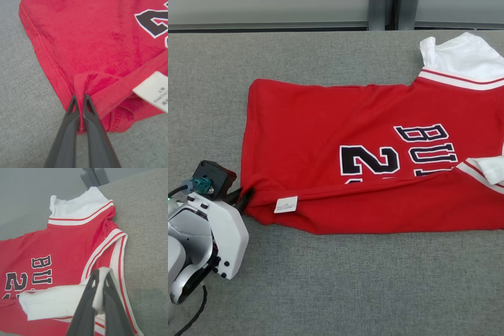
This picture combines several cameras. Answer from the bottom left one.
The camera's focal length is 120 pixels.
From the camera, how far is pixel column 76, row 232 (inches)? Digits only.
9

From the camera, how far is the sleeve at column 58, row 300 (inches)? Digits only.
5

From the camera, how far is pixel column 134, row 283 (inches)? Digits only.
6

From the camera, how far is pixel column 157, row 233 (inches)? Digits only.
6

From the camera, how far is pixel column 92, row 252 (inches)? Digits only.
8

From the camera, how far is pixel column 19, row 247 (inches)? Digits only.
12

